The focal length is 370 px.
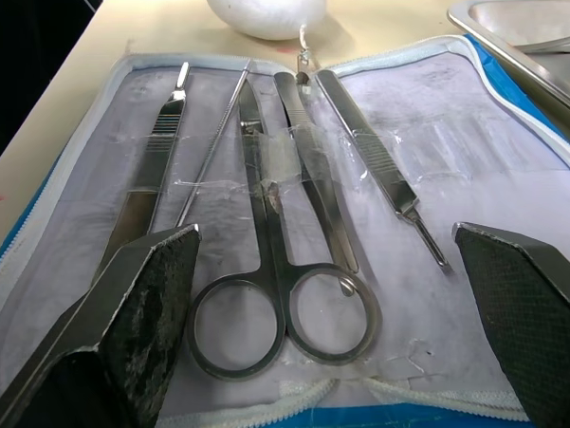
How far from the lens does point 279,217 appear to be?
0.110 metres

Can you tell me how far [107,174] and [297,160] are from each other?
63 mm

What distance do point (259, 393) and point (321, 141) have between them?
3.26 inches

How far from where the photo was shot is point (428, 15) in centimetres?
22.1

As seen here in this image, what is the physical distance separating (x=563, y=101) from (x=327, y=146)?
0.106 m

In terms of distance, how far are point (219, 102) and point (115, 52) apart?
100 mm

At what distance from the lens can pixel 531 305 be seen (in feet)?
0.221

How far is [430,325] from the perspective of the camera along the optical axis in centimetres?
8.7

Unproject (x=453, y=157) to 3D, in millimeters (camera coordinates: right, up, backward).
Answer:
(57, 19, -124)

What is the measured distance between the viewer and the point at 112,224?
0.110m

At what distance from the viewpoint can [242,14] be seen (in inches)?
8.14

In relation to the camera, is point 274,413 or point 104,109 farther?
point 104,109

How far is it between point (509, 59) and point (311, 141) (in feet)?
0.378

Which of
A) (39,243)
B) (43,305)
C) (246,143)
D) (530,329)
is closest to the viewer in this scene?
(530,329)

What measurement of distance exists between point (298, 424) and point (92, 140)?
0.386 ft

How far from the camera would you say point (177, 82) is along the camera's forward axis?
0.162m

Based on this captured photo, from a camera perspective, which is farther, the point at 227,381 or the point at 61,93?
the point at 61,93

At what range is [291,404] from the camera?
7.7 centimetres

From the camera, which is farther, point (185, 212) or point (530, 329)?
point (185, 212)

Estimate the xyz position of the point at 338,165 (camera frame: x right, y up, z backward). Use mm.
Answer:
(17, 16, -121)

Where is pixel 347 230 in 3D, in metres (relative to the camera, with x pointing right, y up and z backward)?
(0.018, -0.005, -0.105)

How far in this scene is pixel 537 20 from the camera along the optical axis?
0.213 metres

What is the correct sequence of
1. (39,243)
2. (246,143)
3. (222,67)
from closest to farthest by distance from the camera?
1. (39,243)
2. (246,143)
3. (222,67)
